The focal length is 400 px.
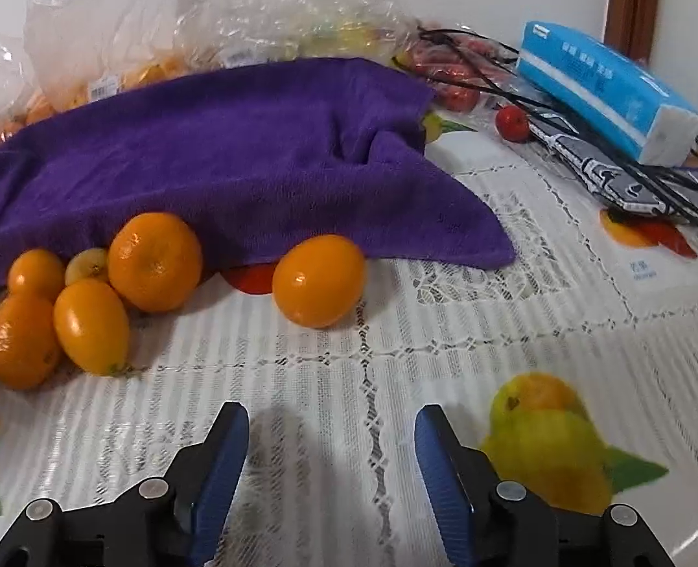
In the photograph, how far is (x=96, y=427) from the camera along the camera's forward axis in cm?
12.1

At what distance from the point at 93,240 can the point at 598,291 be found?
238 mm

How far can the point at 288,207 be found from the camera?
162 mm

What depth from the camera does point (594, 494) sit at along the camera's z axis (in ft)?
0.325

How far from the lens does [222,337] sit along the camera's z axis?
15.1 cm

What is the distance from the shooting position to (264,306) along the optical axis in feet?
0.529

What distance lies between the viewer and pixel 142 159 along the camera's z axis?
25.6 centimetres

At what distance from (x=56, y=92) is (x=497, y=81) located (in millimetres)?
450

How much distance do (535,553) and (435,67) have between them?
347 mm

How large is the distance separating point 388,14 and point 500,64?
12.9cm

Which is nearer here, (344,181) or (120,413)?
(120,413)

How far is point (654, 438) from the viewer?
10.9 centimetres

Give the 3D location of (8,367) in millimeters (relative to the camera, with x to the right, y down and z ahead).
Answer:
(-136, 31, 113)

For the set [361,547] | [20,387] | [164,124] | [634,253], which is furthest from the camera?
[164,124]

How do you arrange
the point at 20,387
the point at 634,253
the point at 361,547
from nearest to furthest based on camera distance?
the point at 361,547, the point at 20,387, the point at 634,253

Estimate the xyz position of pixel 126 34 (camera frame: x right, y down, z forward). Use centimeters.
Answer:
(-21.5, -25.4, 29.3)

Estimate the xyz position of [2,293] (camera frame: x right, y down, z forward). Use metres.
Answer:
(-0.206, 0.002, 0.172)

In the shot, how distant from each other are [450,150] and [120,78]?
34.7cm

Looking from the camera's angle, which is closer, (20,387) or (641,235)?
(20,387)

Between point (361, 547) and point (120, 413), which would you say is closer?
point (361, 547)

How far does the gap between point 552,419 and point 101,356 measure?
165mm

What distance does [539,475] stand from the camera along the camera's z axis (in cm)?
10.7

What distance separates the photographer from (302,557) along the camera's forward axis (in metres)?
0.092
